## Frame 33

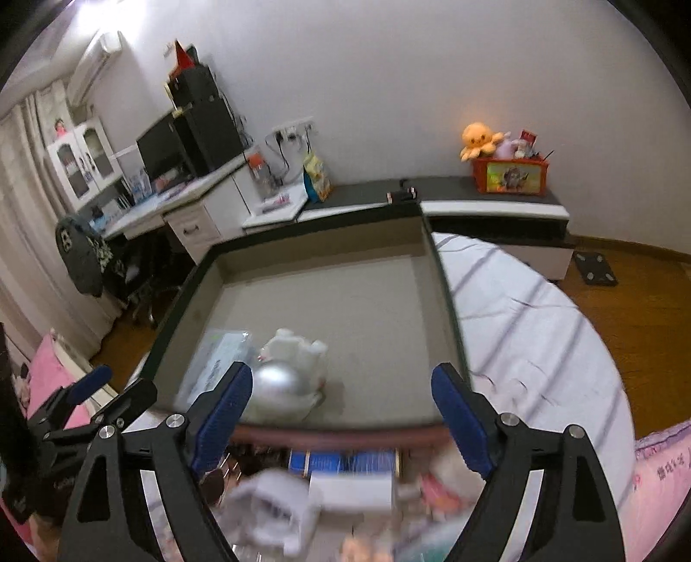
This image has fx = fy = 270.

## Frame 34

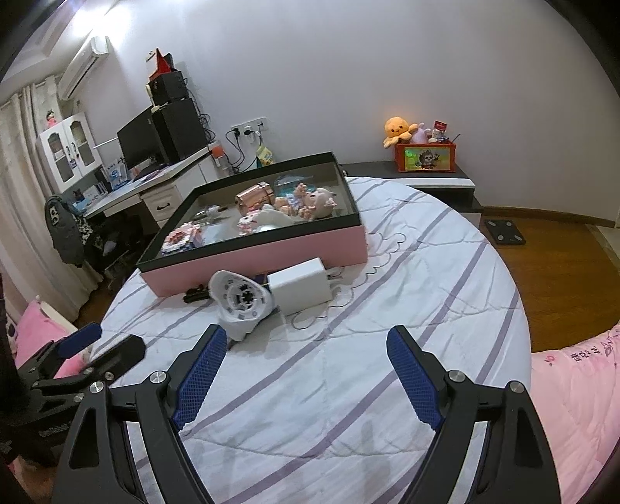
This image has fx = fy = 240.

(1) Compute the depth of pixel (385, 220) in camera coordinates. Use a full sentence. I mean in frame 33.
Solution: Seen from the camera, pixel (385, 220) lies at a depth of 292 mm.
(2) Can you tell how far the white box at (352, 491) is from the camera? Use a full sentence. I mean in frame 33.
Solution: The white box at (352, 491) is at a depth of 120 mm.
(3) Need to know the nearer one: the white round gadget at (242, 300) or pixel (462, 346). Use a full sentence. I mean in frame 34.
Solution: Between the white round gadget at (242, 300) and pixel (462, 346), the lens is nearest to pixel (462, 346).
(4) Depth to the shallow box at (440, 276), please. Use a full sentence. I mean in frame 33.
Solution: From the lens, the shallow box at (440, 276) is about 197 mm away.
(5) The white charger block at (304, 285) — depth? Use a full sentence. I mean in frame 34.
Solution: The distance from the camera to the white charger block at (304, 285) is 207 mm.
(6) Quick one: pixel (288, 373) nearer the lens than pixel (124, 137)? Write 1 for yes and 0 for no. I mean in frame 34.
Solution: 1
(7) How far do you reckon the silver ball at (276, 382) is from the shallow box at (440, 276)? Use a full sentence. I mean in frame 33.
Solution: The direct distance between the silver ball at (276, 382) and the shallow box at (440, 276) works out to 142 mm.
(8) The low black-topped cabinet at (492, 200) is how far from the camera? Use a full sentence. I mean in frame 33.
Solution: The z-distance from the camera to the low black-topped cabinet at (492, 200) is 892 mm.
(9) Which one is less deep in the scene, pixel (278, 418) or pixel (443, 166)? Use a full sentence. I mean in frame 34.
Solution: Between pixel (443, 166) and pixel (278, 418), the nearer to the camera turns out to be pixel (278, 418).
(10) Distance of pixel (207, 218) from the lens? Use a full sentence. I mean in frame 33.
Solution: The camera depth at pixel (207, 218) is 1026 mm.
